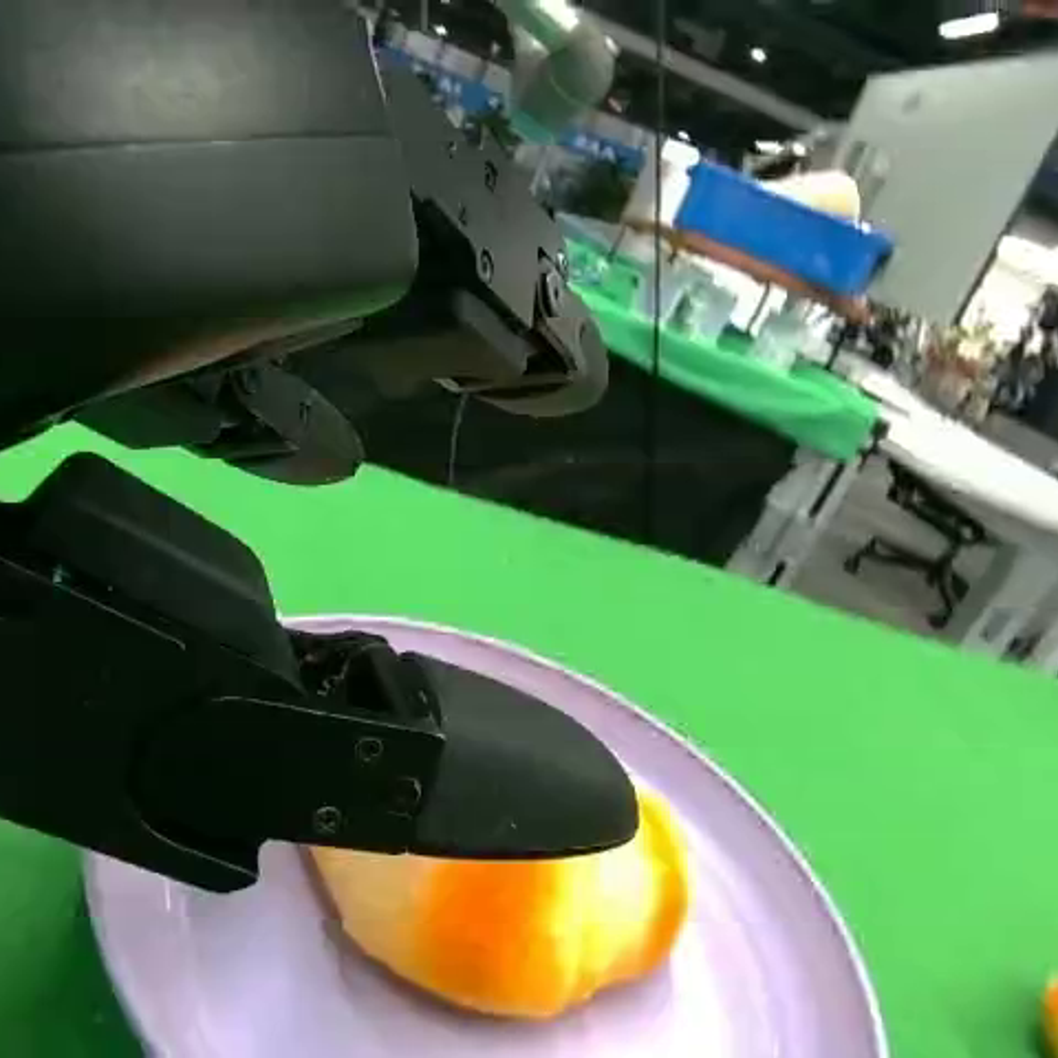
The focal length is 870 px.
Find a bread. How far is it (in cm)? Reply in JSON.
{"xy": [499, 937], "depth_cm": 18.3}
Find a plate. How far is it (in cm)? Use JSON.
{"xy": [243, 975], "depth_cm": 18.0}
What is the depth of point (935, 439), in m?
1.275
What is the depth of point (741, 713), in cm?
38.4
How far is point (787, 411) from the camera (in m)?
0.929
